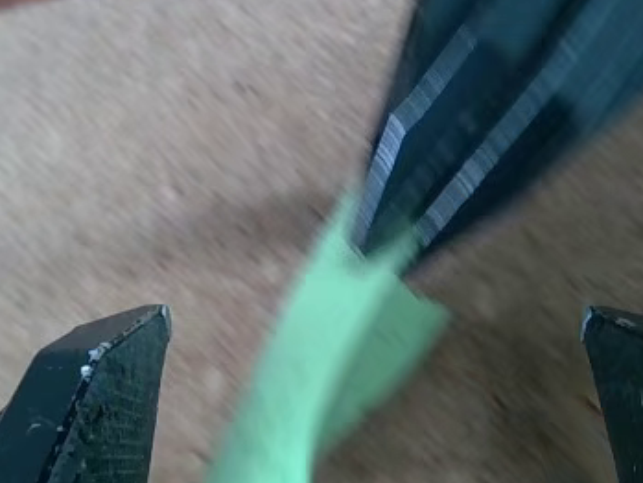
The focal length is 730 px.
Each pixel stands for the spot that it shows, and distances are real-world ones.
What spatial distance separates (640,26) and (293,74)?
0.110 m

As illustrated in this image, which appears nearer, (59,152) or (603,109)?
(603,109)

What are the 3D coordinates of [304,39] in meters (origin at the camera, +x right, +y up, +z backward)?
(-0.005, 0.054, -0.196)

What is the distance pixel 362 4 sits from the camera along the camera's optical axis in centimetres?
20.1

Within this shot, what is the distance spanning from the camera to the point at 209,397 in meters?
0.127

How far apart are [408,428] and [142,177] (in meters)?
0.091

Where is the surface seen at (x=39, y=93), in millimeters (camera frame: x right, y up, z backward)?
(-80, 42, -206)

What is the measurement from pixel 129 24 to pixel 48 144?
0.054 metres

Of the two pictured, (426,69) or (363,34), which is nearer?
(426,69)

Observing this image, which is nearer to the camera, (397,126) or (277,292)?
(397,126)

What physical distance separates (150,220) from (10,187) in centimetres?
4.5

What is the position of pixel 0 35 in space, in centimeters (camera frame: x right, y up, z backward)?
(-10.4, 6.7, -23.4)

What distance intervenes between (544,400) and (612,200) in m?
0.046

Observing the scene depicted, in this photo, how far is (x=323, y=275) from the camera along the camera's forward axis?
0.348 ft

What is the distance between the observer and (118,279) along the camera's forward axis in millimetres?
150

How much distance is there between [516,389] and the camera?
0.117 metres

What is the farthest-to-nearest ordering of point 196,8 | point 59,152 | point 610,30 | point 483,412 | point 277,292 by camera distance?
point 196,8 > point 59,152 > point 277,292 > point 483,412 > point 610,30

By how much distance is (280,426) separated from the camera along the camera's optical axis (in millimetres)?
98

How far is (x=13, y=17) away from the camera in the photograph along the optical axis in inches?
9.46

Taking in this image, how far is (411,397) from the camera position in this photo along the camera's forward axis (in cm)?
12.0

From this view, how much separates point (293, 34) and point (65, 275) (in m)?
0.091

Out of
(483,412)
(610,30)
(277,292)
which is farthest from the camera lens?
(277,292)

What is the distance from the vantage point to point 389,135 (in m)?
0.095
